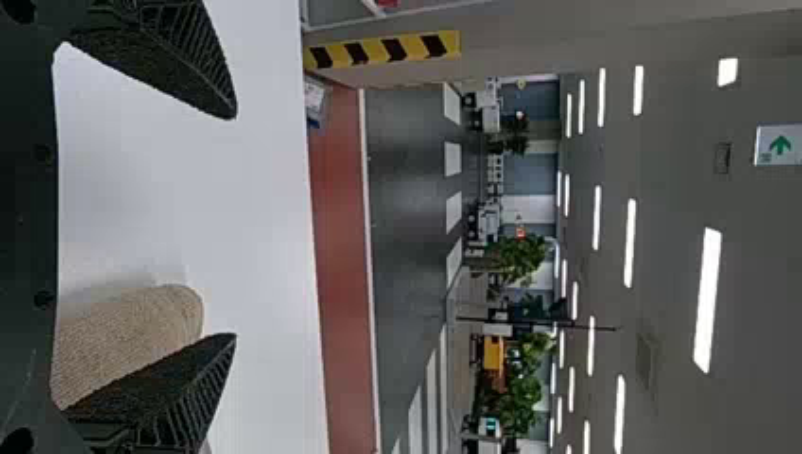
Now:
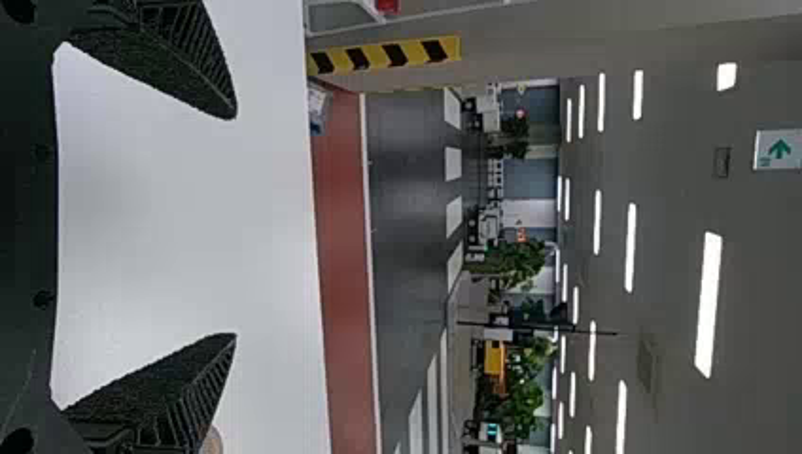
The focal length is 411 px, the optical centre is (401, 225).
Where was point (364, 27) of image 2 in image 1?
[363, 21]
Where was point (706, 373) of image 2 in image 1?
[704, 369]
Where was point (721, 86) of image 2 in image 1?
[722, 81]
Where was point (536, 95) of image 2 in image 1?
[536, 90]
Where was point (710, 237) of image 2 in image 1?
[709, 234]
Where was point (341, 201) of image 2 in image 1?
[340, 197]
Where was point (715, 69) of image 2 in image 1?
[717, 64]
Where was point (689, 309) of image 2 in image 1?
[688, 304]
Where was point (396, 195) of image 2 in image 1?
[395, 191]
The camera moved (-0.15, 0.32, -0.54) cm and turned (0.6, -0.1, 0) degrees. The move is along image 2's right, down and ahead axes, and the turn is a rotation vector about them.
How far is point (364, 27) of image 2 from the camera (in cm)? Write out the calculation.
Same point in image 1: (363, 21)
Lens distortion: small
Without the rotation = (363, 21) rotated by (-0.6, 0.1, 0) degrees = (364, 26)
Parallax in y = 26 − 27 = -1 px, too small to triangulate
Depth by eye ≈ 192.3 cm
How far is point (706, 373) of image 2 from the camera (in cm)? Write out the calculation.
Same point in image 1: (704, 369)
Lens distortion: small
Without the rotation = (704, 369) rotated by (-0.6, 0.1, 0) degrees = (706, 374)
Parallax in y = 374 − 373 = 1 px, too small to triangulate
Depth by eye ≈ 352.5 cm
